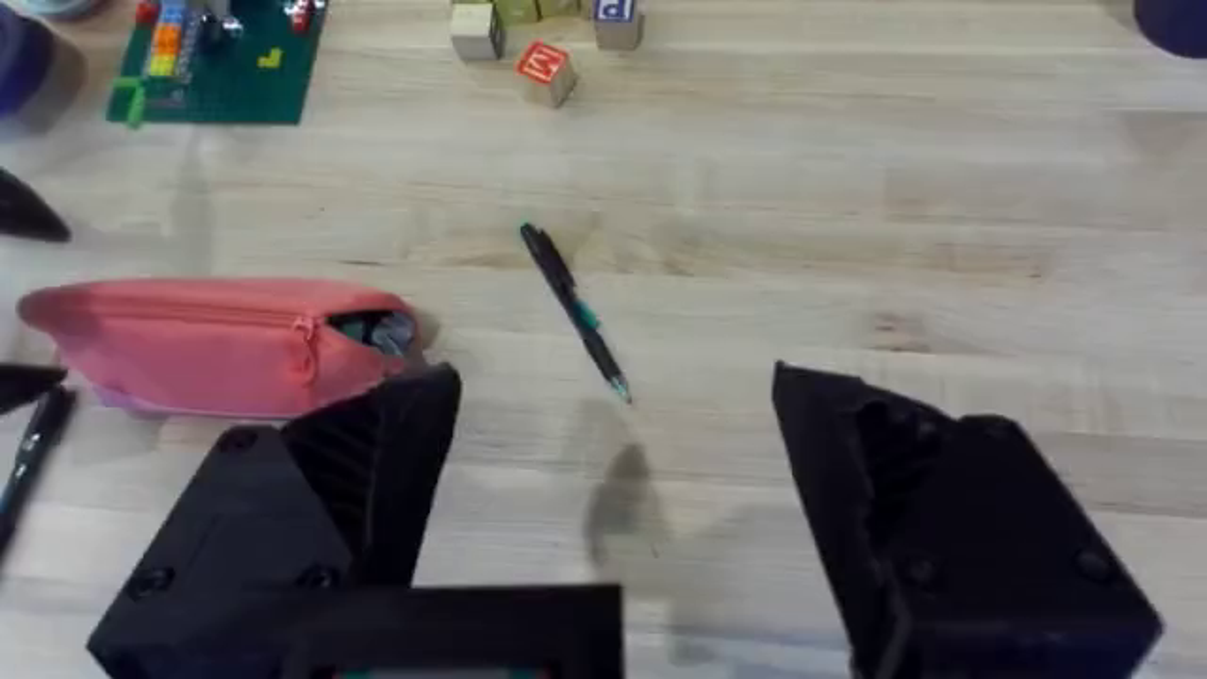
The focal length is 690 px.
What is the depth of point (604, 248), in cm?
48.0
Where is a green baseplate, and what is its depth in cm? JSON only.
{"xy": [236, 93], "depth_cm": 54.2}
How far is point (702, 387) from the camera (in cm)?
44.5
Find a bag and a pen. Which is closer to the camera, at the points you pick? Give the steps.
Bag: at (229, 347), depth ≈ 39.6 cm
Pen: at (542, 251), depth ≈ 47.2 cm
Comparison: 39.6 < 47.2
Closer to the camera: bag
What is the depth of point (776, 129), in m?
0.494
